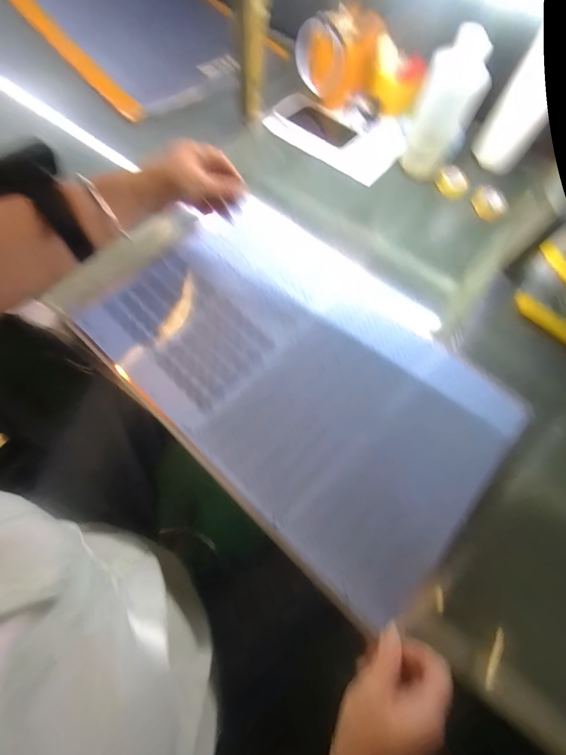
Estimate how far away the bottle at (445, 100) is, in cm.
49.8
